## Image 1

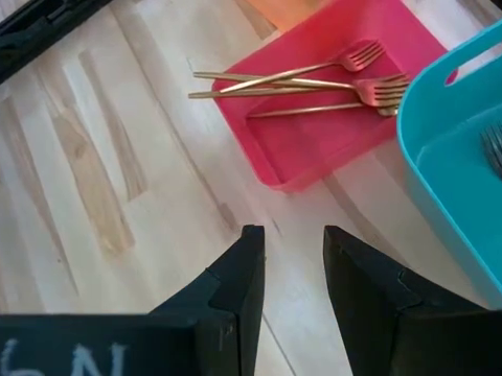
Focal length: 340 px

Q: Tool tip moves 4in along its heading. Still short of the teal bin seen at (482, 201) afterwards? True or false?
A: True
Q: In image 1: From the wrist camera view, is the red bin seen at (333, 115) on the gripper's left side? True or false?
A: False
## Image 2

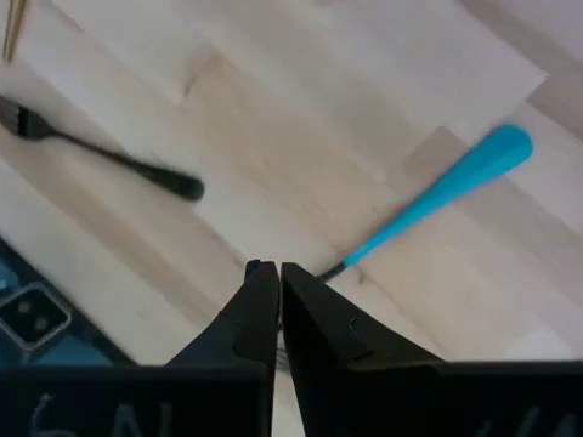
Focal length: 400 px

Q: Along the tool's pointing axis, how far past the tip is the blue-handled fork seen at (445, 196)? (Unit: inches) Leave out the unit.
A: 4.0
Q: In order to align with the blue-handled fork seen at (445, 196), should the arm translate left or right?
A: right
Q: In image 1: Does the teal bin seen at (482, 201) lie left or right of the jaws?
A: right
